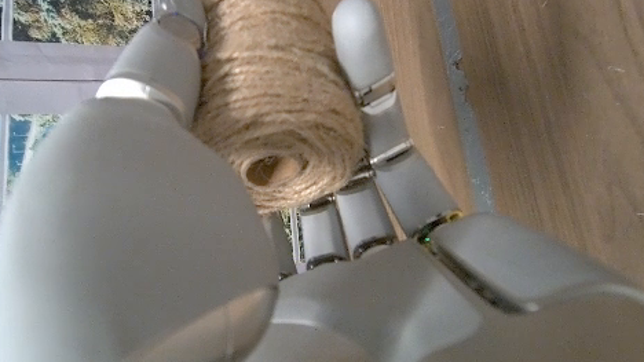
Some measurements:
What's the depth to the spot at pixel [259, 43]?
About 9.3 centimetres.
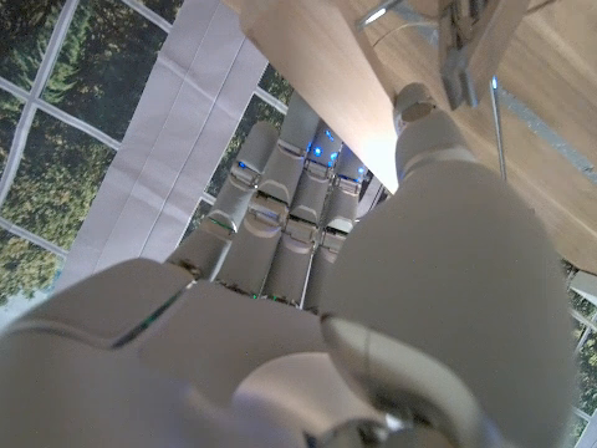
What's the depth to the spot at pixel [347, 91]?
About 10.0 centimetres.
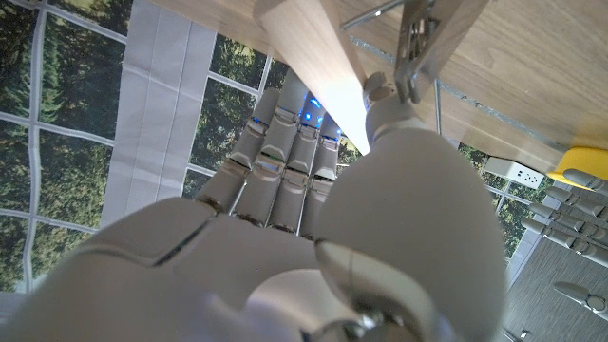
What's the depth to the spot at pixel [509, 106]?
About 28.0 centimetres.
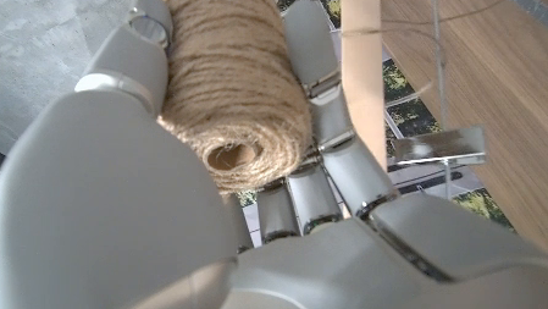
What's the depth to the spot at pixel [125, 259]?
About 4.1 centimetres.
